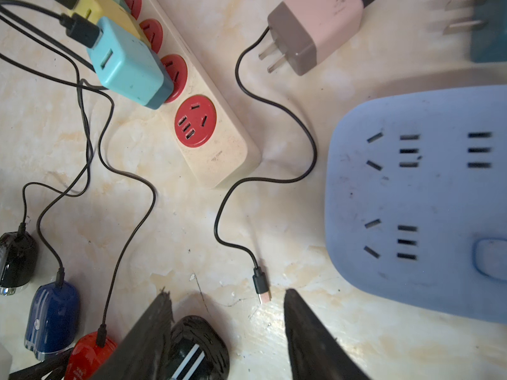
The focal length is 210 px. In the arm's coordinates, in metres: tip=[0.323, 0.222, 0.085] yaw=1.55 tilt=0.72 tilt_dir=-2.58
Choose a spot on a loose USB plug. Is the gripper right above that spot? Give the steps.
Loose USB plug: at (259, 282)
Going straight down, the gripper lands at: (270, 266)
Error right in the image: about -0.006 m
Error up in the image: about -0.009 m
Image right, in the arm's axes = (cos(yaw), sin(yaw)) = (cos(1.55), sin(1.55)) = (0.021, 1.000)
Image up, in the arm's axes = (-sin(yaw), cos(yaw)) = (-1.000, 0.021)
Move = error right * image right + error up * image up = -0.006 * (0.021, 1.000) + (-0.009) * (-1.000, 0.021) = (0.009, -0.006) m
Target = tip + move = (0.323, 0.222) + (0.009, -0.006) = (0.332, 0.216) m
Length of the move = sqrt(0.009^2 + (-0.006)^2) = 0.011 m
Lined up (within 0.02 m)? 0.011 < 0.02, so yes
